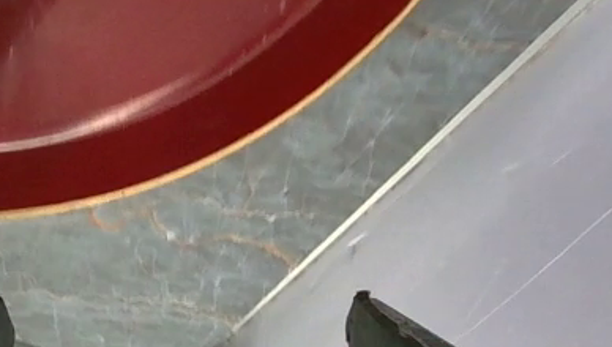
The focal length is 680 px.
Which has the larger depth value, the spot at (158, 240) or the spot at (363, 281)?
The spot at (363, 281).
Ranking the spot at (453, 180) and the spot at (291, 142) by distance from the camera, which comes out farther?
The spot at (453, 180).
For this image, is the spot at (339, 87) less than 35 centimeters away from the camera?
Yep.
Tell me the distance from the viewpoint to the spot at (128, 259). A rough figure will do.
Around 27 centimeters.
